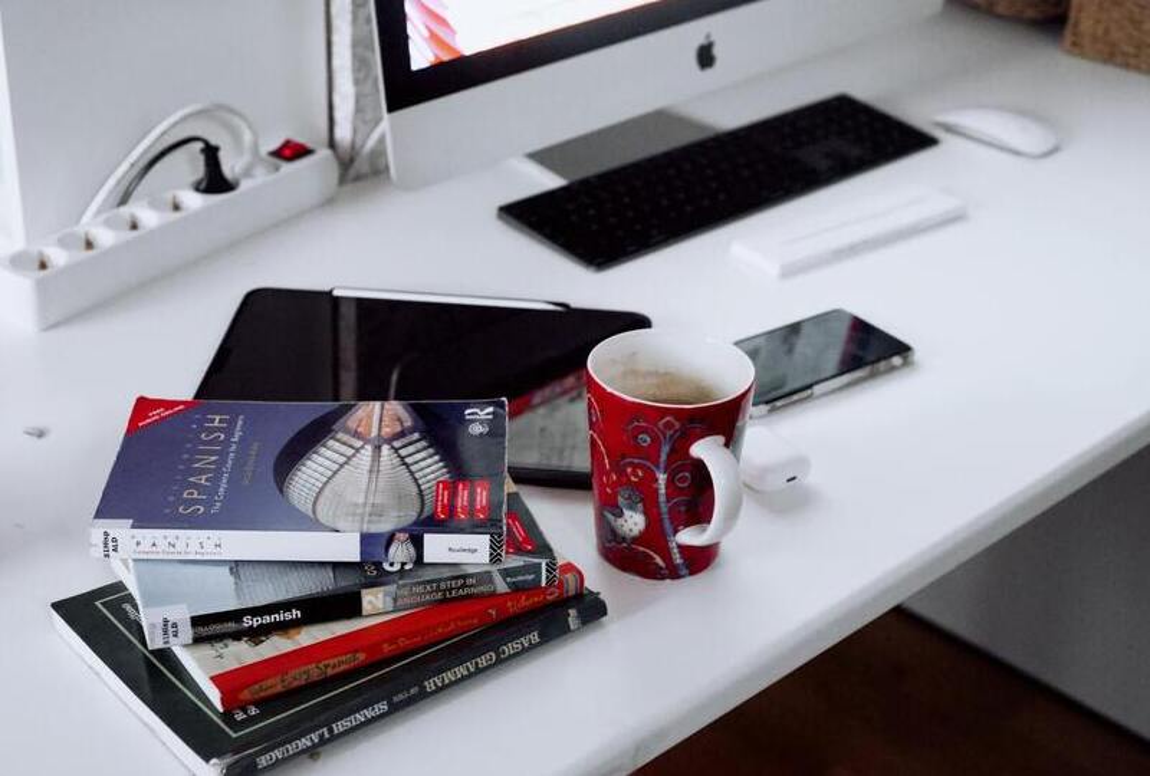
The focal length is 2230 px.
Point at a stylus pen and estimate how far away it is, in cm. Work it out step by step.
Position in the image: (450, 301)
Edge pixels: (332, 292), (568, 306)
Size in the image = √((568 − 332)² + (306 − 292)²) = 236 px
True size ≈ 16.5 cm
Distance = focal length × true size / size in the image = 2230 × 16.5 / 236 = 155.9 cm
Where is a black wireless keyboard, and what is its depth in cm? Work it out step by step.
Position in the image: (715, 181)
Edge pixels: (508, 220), (926, 134)
Size in the image = √((926 − 508)² + (220 − 134)²) = 427 px
True size ≈ 34.0 cm
Distance = focal length × true size / size in the image = 2230 × 34.0 / 427 = 177.6 cm
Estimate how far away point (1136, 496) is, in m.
2.074
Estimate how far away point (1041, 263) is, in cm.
168.7
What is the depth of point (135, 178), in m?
1.648
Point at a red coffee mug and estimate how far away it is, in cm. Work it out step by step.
Position in the image: (664, 447)
Edge pixels: (659, 576), (670, 332)
Size in the image = √((670 − 659)² + (576 − 332)²) = 244 px
True size ≈ 14.2 cm
Distance = focal length × true size / size in the image = 2230 × 14.2 / 244 = 129.8 cm
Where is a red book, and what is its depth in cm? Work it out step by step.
Position in the image: (350, 643)
Edge pixels: (197, 680), (582, 585)
Size in the image = √((582 − 197)² + (680 − 585)²) = 397 px
True size ≈ 21.4 cm
Distance = focal length × true size / size in the image = 2230 × 21.4 / 397 = 120.2 cm
